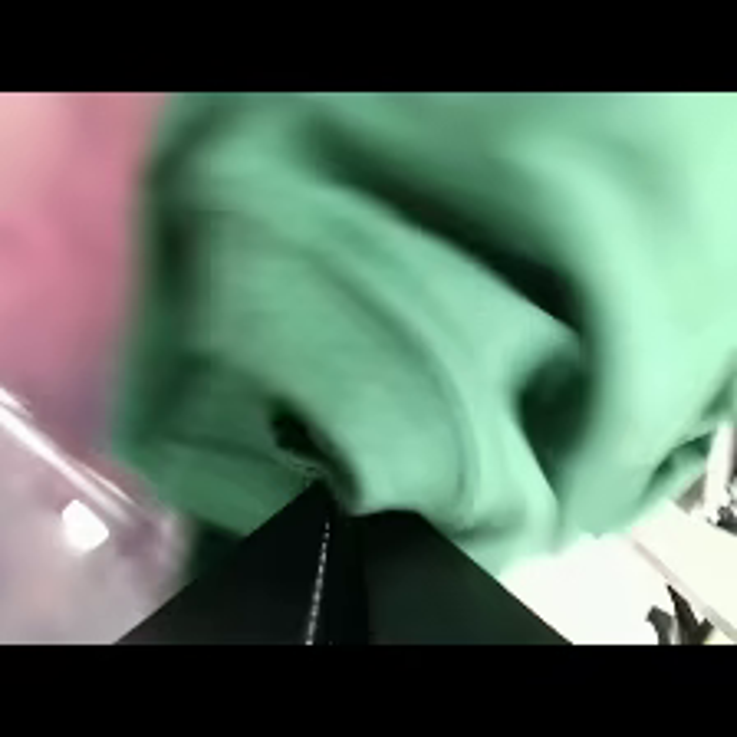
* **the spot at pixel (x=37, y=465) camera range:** 7.4 inches
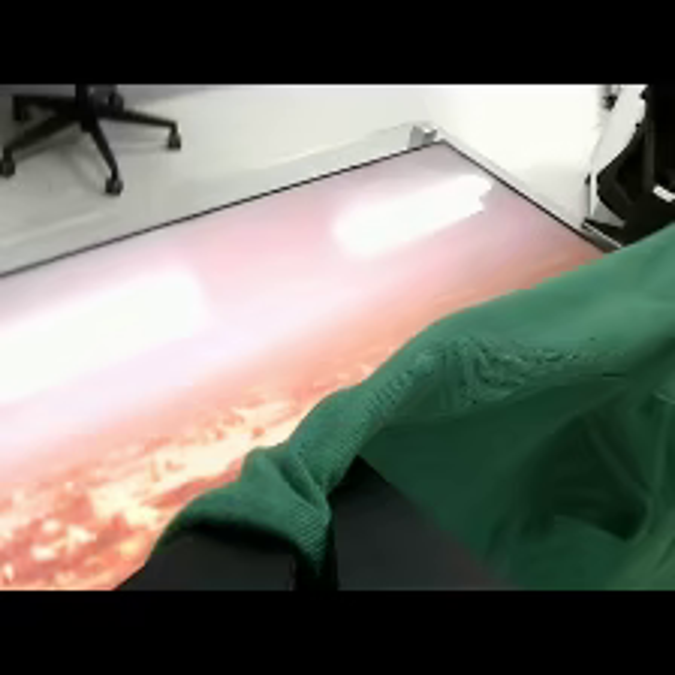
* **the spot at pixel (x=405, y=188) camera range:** 51.7 inches
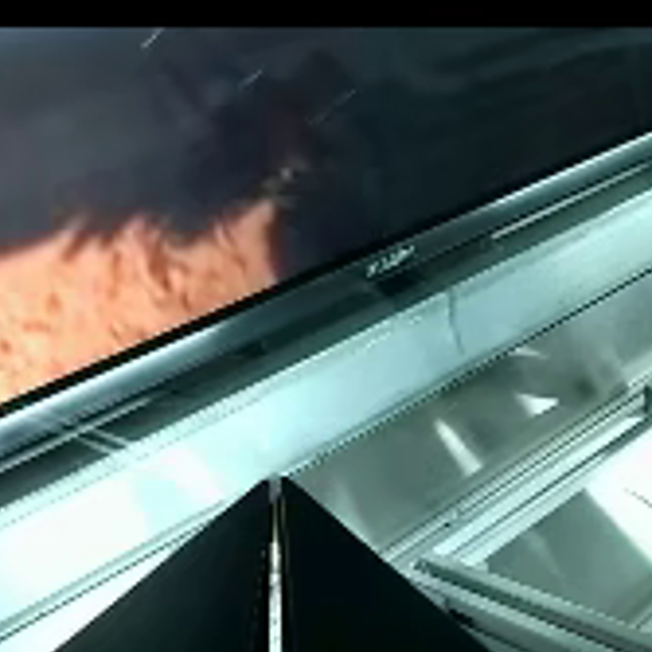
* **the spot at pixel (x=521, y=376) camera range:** 17.5 inches
